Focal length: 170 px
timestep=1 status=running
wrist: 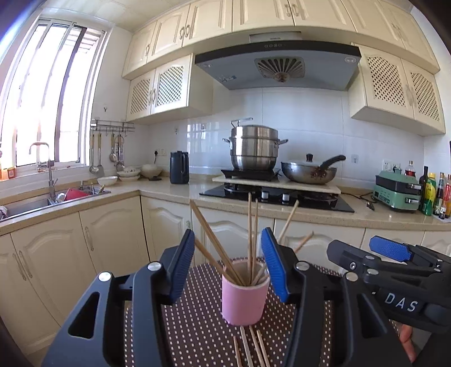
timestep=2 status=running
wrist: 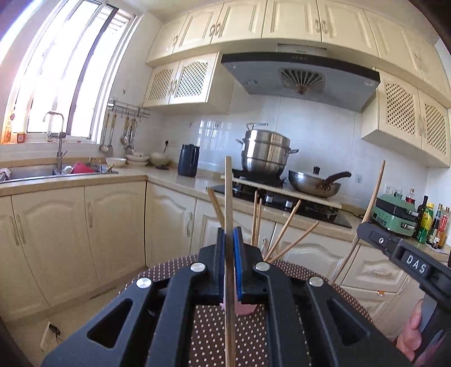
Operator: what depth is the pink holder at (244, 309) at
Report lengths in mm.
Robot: roughly 273 mm
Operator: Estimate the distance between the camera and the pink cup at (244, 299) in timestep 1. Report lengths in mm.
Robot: roughly 235 mm
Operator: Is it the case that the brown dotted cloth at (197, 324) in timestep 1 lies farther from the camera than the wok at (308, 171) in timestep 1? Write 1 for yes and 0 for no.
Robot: 0
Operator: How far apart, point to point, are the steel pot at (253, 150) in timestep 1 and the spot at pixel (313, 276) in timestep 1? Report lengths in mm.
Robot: roughly 855 mm
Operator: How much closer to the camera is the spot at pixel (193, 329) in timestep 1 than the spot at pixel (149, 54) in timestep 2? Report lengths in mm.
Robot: 941 mm
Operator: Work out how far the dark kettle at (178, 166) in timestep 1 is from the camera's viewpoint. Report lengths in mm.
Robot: roughly 1171 mm
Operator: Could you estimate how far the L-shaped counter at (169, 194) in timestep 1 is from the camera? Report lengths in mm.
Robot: roughly 904 mm
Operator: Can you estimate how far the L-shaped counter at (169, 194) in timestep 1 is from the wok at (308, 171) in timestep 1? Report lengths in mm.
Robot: roughly 720 mm
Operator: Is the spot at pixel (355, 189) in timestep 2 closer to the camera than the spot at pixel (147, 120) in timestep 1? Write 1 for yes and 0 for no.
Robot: 1
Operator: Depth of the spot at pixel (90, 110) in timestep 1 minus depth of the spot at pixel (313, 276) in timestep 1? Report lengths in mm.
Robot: roughly 930 mm
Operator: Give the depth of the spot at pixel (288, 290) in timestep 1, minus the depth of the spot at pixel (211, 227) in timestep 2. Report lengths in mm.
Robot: -798 mm
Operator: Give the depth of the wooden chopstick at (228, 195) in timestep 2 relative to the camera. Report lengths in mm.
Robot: roughly 157 mm
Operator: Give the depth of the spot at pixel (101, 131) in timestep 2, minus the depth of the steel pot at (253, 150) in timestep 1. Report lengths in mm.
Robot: 217 mm
